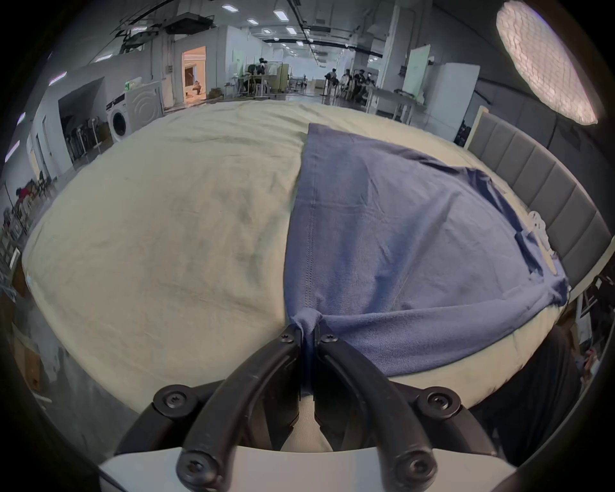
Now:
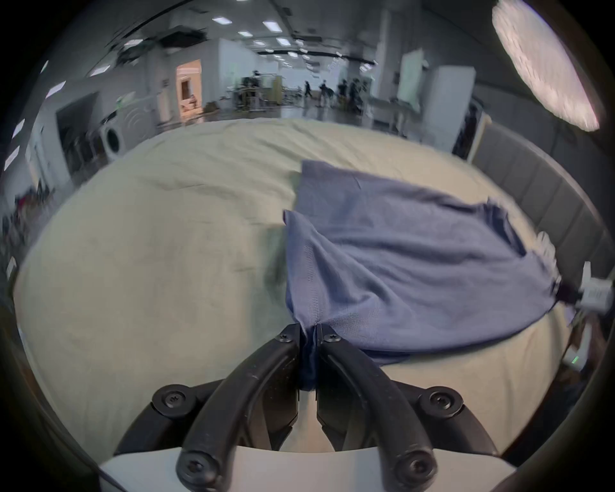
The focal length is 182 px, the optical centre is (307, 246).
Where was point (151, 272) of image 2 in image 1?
[187, 181]
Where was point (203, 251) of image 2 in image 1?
[232, 168]
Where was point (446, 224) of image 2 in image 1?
[427, 174]
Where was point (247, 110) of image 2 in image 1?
[252, 97]
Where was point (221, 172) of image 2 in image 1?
[240, 131]
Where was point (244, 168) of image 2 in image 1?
[260, 129]
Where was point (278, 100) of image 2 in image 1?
[282, 87]
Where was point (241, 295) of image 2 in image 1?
[263, 186]
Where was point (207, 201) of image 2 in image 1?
[232, 145]
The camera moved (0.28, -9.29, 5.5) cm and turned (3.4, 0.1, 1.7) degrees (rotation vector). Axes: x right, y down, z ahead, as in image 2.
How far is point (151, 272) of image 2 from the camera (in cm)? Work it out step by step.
In image 1: (187, 181)
Lens distortion: too large to triangulate
Depth: about 13.9 cm
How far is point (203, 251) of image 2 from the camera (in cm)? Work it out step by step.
In image 1: (232, 168)
Lens distortion: too large to triangulate
Depth: about 16.4 cm
